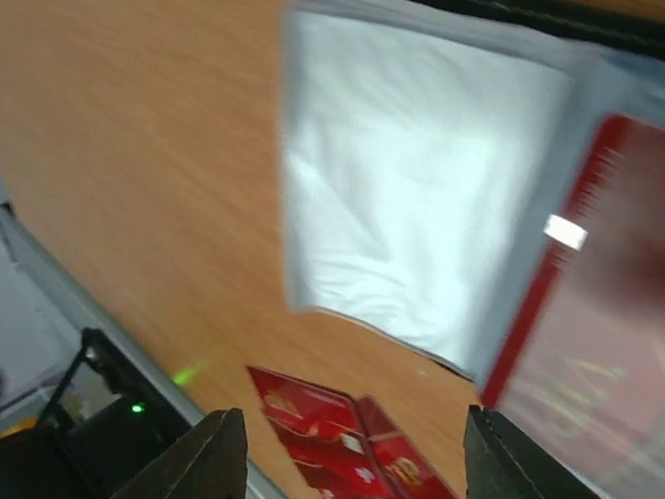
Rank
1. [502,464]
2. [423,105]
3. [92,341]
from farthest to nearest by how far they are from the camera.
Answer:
[92,341] → [423,105] → [502,464]

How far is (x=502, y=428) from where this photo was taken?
8.1cm

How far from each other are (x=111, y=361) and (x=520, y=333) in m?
0.43

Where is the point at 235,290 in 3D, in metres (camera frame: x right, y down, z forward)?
(-0.046, 0.019, 0.247)

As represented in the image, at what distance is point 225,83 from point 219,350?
0.559ft

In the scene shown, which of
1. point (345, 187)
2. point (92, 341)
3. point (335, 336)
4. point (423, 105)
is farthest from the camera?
point (92, 341)

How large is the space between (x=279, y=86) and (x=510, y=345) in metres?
0.10

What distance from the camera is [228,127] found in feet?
0.61

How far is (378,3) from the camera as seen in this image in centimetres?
10.4

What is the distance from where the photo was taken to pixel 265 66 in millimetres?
159

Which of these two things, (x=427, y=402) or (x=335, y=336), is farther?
(x=335, y=336)

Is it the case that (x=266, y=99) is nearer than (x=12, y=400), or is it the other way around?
(x=266, y=99)

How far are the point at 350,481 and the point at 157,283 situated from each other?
0.16m

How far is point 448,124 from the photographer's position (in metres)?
0.11

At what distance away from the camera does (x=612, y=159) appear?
0.09 m

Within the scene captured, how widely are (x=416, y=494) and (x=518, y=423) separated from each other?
4.12 inches

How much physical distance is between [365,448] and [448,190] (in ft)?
0.49

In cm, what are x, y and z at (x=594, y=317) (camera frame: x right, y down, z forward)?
(5.2, 1.4, 10.1)

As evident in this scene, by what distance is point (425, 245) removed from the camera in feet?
0.42

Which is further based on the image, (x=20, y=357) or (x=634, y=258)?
(x=20, y=357)

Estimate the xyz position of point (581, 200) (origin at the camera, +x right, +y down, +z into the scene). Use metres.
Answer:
(0.046, -0.009, 0.093)

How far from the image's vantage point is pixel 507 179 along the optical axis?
0.338ft

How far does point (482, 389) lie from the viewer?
0.13m
